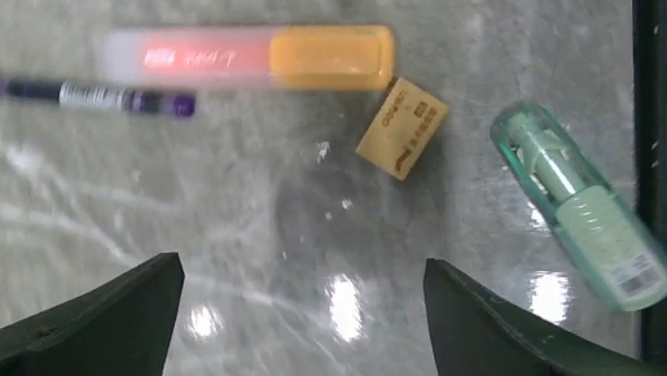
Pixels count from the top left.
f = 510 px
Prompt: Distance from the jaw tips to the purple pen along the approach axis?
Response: around 9.4cm

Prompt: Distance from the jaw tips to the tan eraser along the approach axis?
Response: around 6.3cm

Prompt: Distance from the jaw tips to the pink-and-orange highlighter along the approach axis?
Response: around 8.6cm

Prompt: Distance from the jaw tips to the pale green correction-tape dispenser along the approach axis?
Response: around 3.6cm

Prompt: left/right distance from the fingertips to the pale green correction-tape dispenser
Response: 9.7cm right

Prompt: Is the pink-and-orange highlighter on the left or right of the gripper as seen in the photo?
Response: left

